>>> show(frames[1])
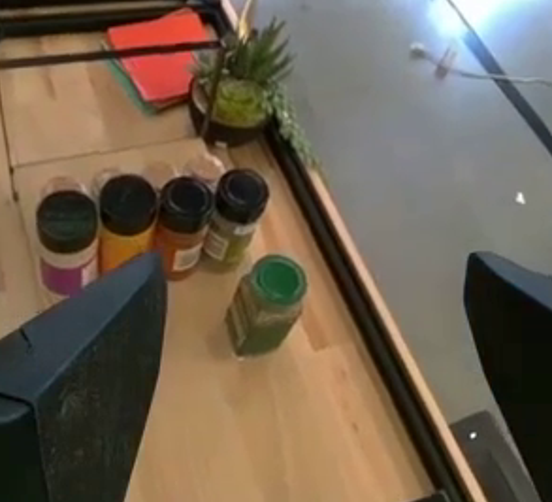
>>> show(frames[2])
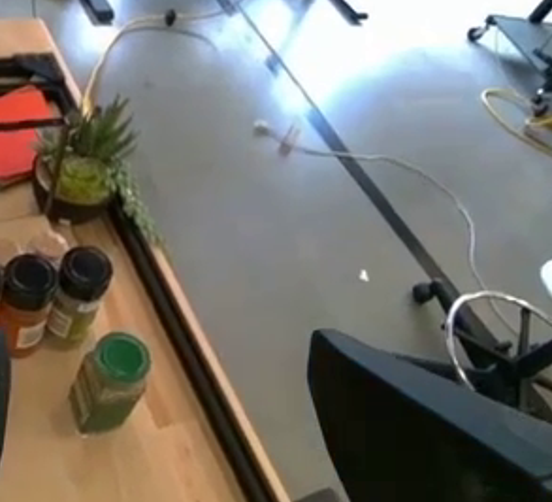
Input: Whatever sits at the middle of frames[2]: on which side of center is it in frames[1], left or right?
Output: Right
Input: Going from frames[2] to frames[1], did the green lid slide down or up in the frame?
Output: Up
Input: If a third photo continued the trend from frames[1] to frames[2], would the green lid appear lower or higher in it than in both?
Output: Lower
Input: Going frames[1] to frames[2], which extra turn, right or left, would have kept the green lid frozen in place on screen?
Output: Left
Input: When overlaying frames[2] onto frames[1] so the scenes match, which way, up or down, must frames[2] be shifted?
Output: Up
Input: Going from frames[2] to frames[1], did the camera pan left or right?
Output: Left
